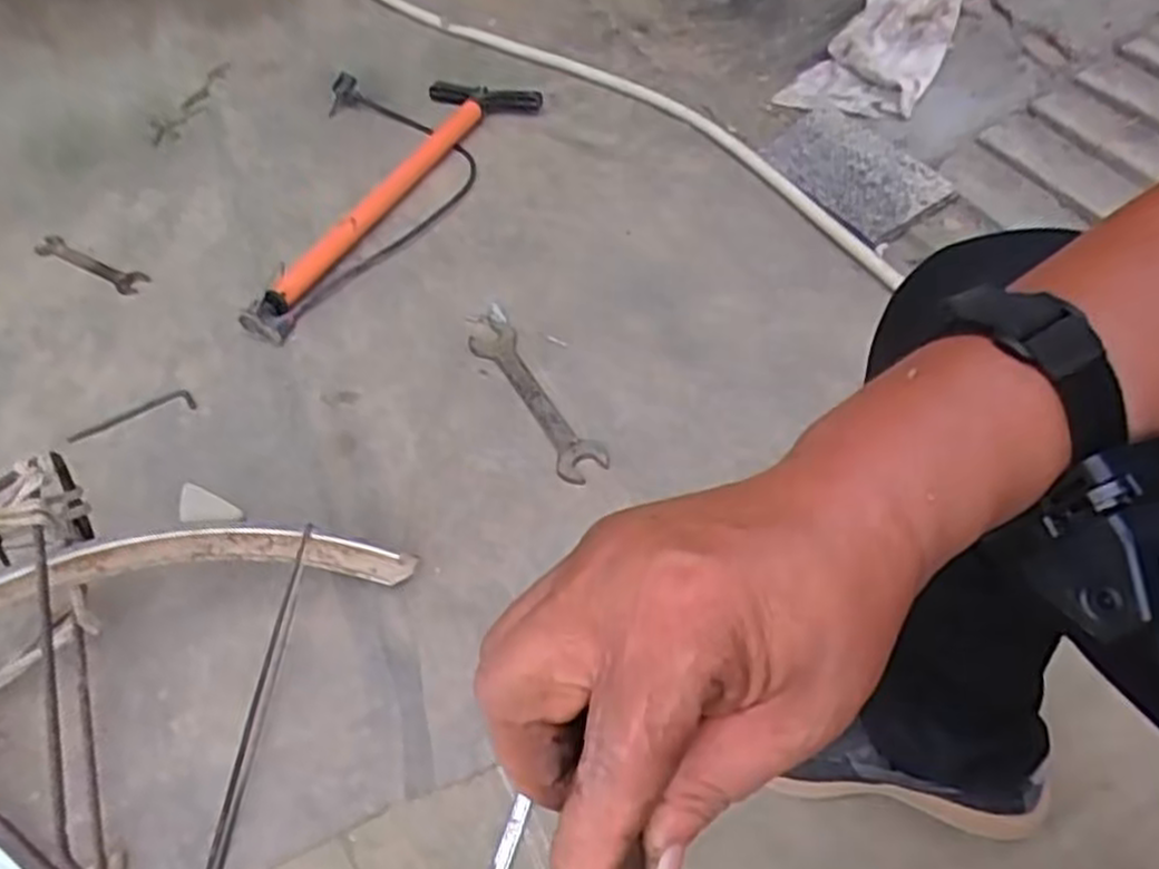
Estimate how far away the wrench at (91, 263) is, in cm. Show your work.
Edges: (35, 246), (137, 289)
Real size parallel to the image plane ≈ 16.1 cm
Size in the image = √((137 - 35)² + (289 - 246)²) = 111 px
Focal length ≈ 850 px
Distance = focal length · real size / size in the image = 850 · 16.1 / 111 = 123.3 cm
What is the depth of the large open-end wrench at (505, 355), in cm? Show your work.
Edges: (469, 319), (585, 483)
Real size parallel to the image plane ≈ 25.1 cm
Size in the image = √((585 - 469)² + (483 - 319)²) = 201 px
Distance = focal length · real size / size in the image = 850 · 25.1 / 201 = 106.1 cm
